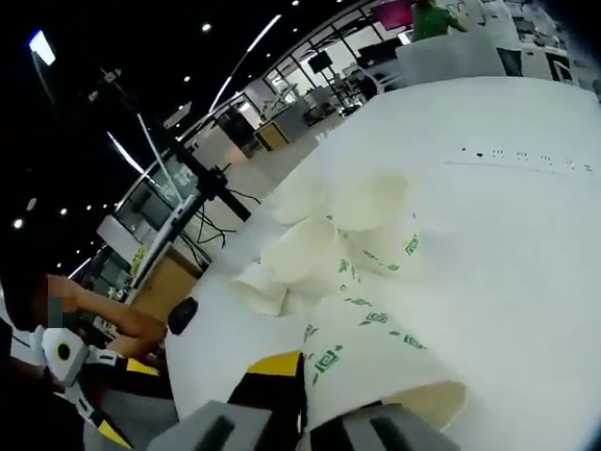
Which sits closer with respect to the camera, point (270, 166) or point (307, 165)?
point (307, 165)

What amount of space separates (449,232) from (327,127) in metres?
4.303

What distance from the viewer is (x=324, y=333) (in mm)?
94

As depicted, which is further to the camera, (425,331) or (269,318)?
(269,318)

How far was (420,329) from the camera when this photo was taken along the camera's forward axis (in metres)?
0.154

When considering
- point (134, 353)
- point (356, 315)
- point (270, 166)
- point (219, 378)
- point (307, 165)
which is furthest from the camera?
point (270, 166)

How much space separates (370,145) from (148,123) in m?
0.541

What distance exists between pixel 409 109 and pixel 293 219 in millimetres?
532

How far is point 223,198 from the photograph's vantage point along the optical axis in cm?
62.1

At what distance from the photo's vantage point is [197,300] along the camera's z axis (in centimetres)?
44.3

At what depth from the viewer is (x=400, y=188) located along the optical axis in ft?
0.563

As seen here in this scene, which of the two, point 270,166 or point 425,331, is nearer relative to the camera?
point 425,331

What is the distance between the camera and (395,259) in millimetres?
184

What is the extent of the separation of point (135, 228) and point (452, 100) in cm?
646.4

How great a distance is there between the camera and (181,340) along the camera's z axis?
0.369m

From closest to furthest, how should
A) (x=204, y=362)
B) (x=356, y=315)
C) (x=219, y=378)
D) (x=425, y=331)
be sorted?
(x=356, y=315)
(x=425, y=331)
(x=219, y=378)
(x=204, y=362)

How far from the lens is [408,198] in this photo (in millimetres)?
157

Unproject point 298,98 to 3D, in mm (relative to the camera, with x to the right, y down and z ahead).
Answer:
(-61, -3072, 4646)

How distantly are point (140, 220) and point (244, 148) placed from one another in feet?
11.337

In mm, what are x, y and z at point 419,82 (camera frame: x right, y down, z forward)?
(475, -600, 660)

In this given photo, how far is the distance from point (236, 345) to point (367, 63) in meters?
4.550

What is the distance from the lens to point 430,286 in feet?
0.576

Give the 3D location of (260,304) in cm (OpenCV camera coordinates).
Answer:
(-5.4, 10.7, 28.2)
